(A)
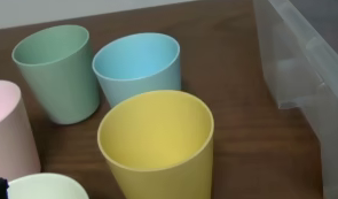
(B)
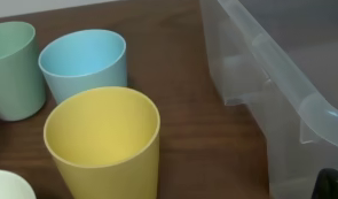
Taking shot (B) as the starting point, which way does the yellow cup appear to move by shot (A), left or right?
right

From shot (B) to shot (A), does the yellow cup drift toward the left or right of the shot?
right

